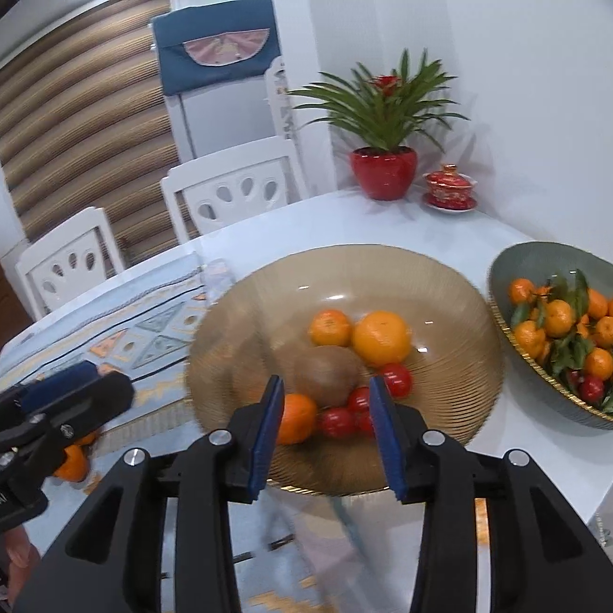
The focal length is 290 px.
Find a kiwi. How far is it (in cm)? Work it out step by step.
Pixel: (325, 371)
Edge pixels: (294, 376), (358, 376)
Size in pixels = 358 − 294 = 64 px
Physical size ≈ 5.4 cm
Distance from the camera = focal length × physical size ÷ size in pixels = 290 × 5.4 ÷ 64 = 24.5 cm
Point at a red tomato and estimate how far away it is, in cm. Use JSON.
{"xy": [398, 379], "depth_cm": 23.5}
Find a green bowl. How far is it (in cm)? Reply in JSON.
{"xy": [537, 262], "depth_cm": 29.2}
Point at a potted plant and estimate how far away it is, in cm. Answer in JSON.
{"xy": [383, 109], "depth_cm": 46.6}
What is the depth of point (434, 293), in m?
0.289
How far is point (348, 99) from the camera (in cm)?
46.0
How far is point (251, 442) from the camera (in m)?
0.079
